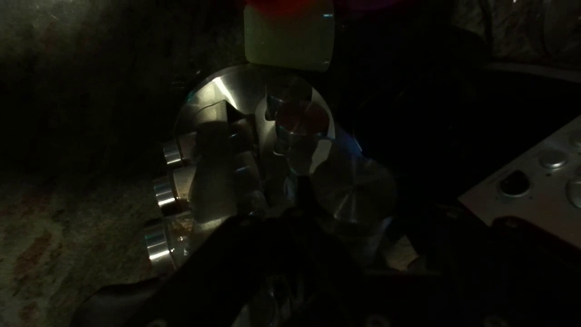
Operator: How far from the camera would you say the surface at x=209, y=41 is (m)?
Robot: 0.366
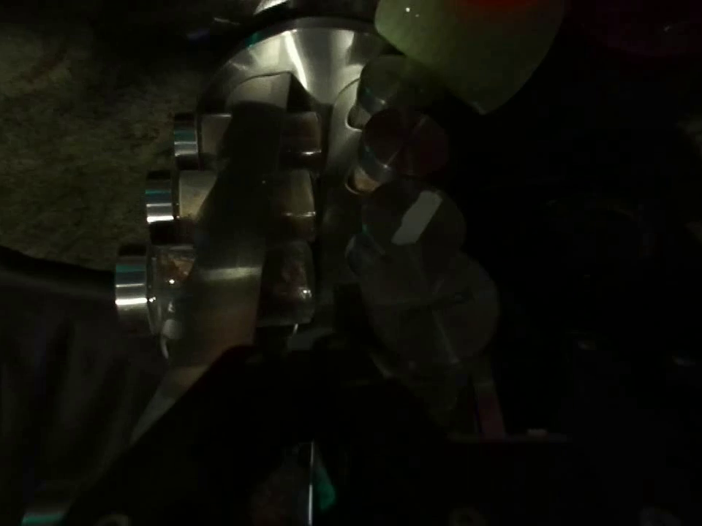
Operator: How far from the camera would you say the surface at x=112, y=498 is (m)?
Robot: 0.078
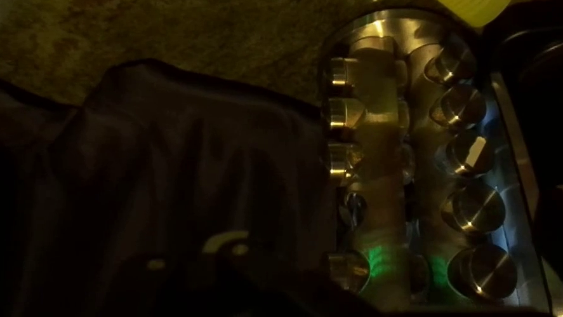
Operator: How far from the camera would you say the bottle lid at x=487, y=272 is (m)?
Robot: 0.360
